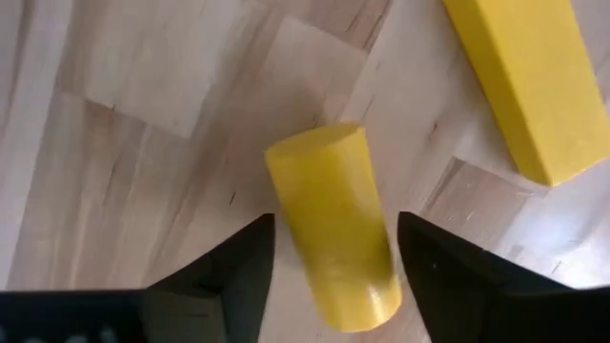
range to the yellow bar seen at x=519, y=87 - 9.6 cm
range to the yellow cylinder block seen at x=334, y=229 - 8.5 cm
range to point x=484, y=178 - 12.1 cm
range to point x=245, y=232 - 9.0 cm
